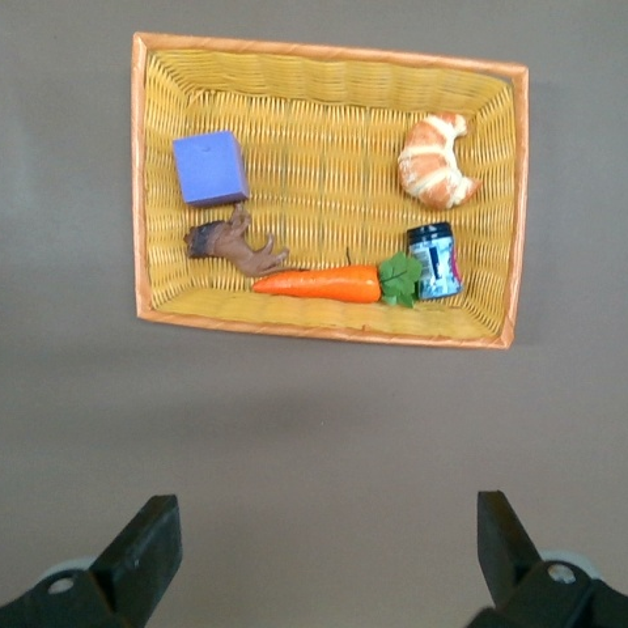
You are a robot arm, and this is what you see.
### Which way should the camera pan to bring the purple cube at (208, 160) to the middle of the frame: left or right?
Left.

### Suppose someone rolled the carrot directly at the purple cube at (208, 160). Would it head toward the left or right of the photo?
Left.

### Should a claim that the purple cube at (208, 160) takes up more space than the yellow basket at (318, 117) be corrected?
Yes.

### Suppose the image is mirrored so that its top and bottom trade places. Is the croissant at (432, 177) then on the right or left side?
Right.

